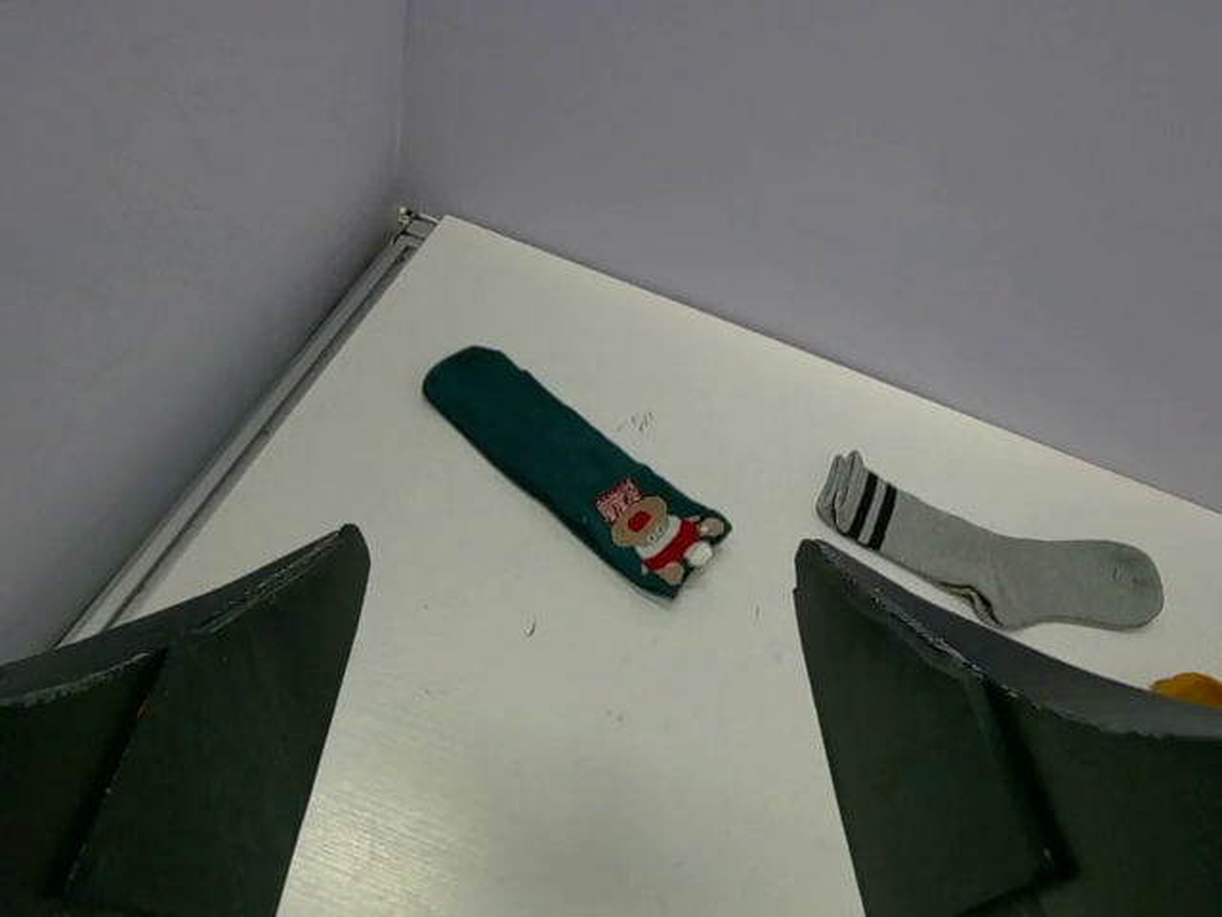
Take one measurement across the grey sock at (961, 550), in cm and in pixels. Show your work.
Physical span ≈ 31.0 cm
Edges: (817, 501), (1153, 616)
Span in the image = √((1153 - 817)² + (616 - 501)²) = 355 px
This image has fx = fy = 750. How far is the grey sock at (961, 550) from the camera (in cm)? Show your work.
Distance = focal length · physical span / span in the image = 750 · 31.0 / 355 = 65.5 cm
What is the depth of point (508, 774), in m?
0.430
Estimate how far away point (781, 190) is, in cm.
63.6
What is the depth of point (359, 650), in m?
0.453
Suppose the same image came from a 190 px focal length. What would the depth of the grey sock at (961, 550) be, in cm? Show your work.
Distance = focal length · physical span / span in the image = 190 · 31.0 / 355 = 16.6 cm
